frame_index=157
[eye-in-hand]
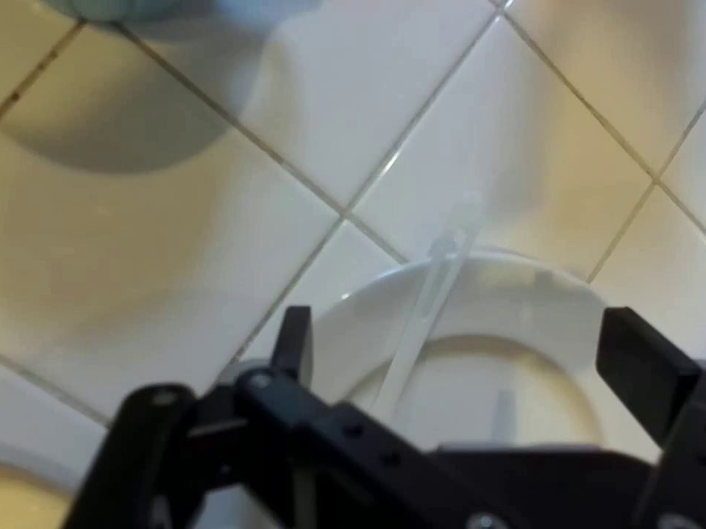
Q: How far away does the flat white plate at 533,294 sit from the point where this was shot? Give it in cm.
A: Approx. 22.8 cm.
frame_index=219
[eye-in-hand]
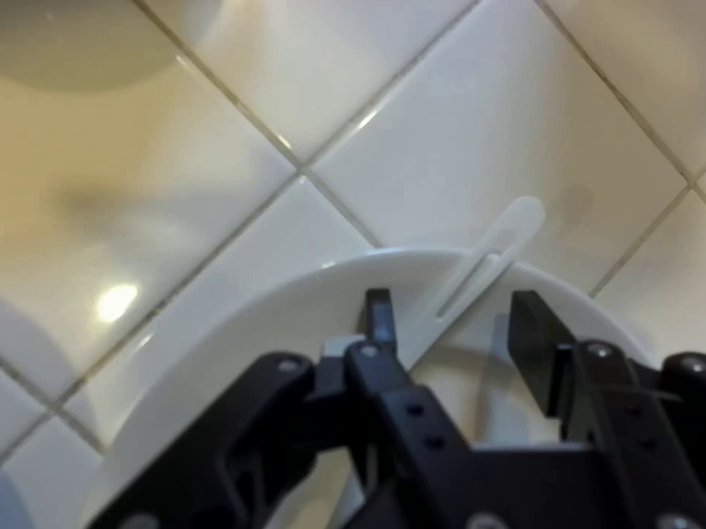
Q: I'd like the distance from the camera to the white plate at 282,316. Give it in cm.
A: Approx. 17.8 cm.
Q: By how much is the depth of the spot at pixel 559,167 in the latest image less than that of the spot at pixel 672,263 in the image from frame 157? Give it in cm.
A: 6.0 cm.
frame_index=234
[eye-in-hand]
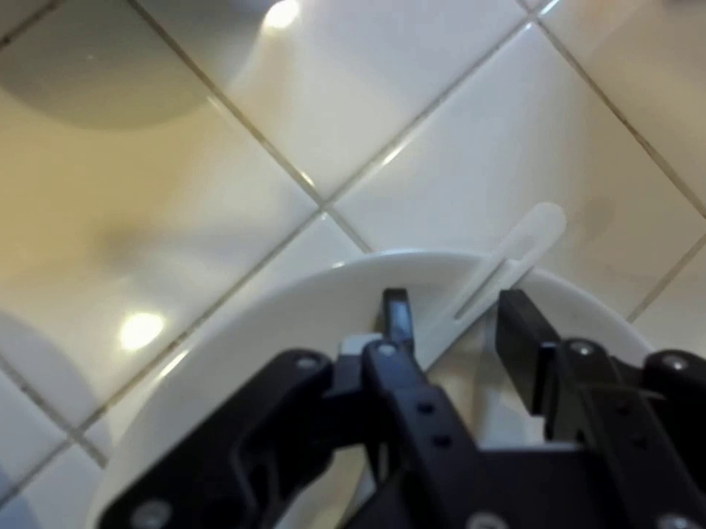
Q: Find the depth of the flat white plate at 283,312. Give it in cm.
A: Approx. 16.3 cm.
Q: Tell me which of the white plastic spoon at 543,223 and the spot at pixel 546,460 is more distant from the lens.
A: The white plastic spoon at 543,223.
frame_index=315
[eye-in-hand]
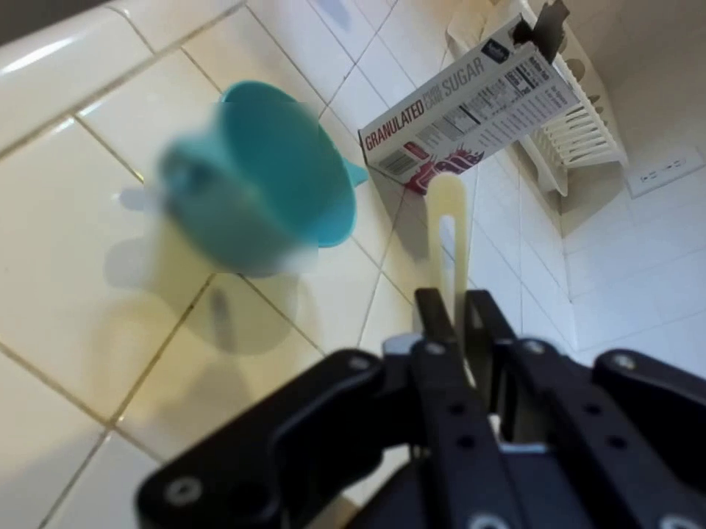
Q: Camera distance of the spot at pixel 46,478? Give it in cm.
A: Approx. 19.3 cm.
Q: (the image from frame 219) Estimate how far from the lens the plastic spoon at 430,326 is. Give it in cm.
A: Approx. 19.0 cm.
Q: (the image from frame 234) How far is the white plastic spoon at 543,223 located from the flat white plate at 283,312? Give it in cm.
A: Approx. 10.9 cm.
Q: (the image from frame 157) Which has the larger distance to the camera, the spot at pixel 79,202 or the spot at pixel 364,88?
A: The spot at pixel 364,88.
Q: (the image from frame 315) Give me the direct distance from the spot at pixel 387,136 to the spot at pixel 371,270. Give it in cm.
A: Approx. 12.8 cm.
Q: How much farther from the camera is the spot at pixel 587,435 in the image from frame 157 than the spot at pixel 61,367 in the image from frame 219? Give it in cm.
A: 7.4 cm.
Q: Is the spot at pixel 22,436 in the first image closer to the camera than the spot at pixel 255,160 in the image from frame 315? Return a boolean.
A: True
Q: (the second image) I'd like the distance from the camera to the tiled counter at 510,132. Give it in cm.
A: Approx. 20.7 cm.
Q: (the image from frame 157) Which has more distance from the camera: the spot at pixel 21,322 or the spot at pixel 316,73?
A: The spot at pixel 316,73.
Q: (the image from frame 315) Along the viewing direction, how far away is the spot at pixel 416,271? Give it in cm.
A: Approx. 47.7 cm.
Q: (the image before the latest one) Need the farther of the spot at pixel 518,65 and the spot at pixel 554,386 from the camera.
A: The spot at pixel 518,65.
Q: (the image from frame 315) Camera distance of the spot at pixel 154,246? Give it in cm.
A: Approx. 26.9 cm.
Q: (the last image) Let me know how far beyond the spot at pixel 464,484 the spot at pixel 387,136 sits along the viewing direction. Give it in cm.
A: Approx. 39.5 cm.
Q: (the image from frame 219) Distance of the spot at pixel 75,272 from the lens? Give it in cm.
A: Approx. 17.6 cm.
